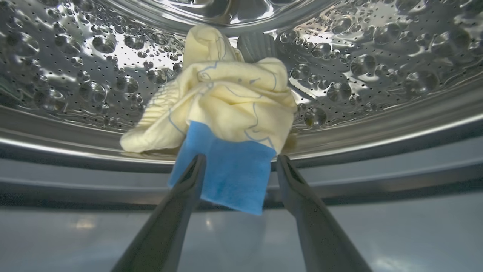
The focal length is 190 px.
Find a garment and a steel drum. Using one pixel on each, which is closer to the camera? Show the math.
Garment: pixel (234, 102), depth ≈ 13.7 cm
Steel drum: pixel (377, 56), depth ≈ 19.3 cm
Compare the depths: 13.7 < 19.3
Answer: garment
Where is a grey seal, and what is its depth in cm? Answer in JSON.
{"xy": [396, 181], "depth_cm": 10.0}
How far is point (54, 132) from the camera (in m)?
0.113
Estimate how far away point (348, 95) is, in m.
0.203
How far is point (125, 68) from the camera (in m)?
0.231
